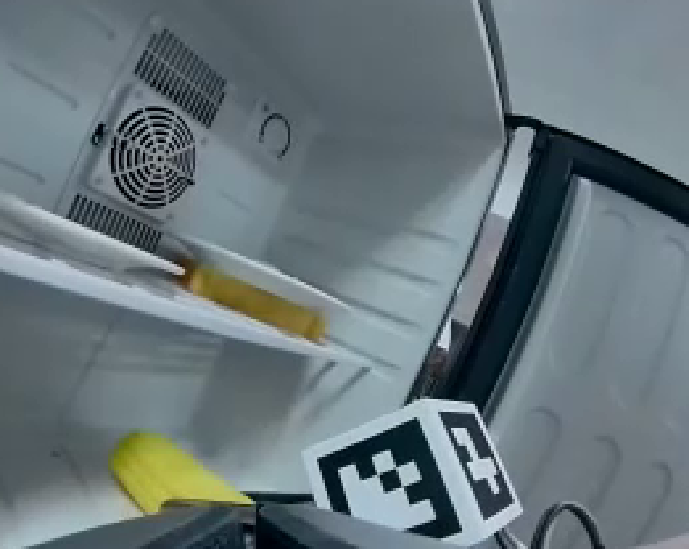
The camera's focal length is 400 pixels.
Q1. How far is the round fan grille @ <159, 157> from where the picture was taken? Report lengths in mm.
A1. 280mm

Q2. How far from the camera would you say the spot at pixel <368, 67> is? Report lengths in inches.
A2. 12.6in

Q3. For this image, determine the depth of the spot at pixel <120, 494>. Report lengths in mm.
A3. 234mm

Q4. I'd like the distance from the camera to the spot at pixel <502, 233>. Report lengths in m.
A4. 0.342m

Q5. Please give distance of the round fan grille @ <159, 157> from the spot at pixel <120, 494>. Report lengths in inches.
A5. 10.3in

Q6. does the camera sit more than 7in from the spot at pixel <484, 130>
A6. yes

